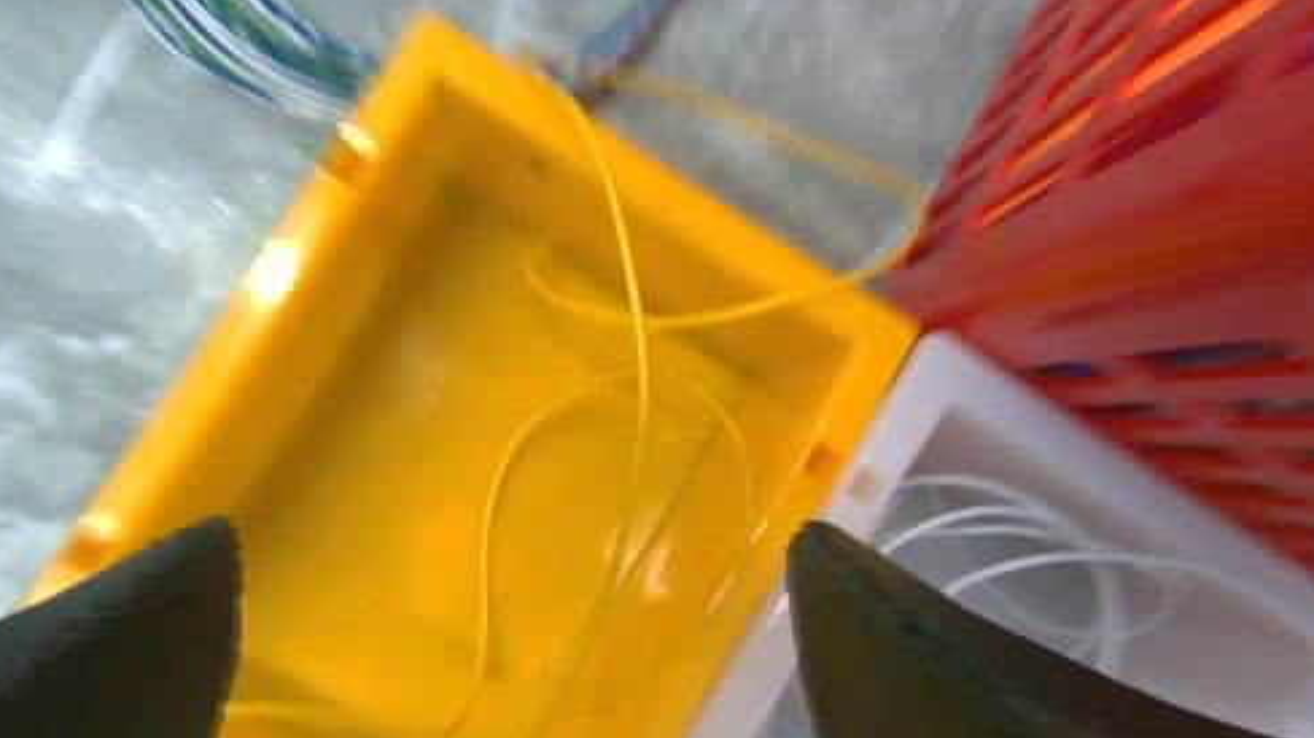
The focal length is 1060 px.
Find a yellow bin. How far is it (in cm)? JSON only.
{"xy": [402, 327], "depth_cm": 28.0}
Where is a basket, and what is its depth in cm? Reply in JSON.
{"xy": [1156, 232], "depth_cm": 14.2}
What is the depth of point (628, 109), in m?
0.291
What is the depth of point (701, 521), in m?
0.253
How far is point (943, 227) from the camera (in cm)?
25.4
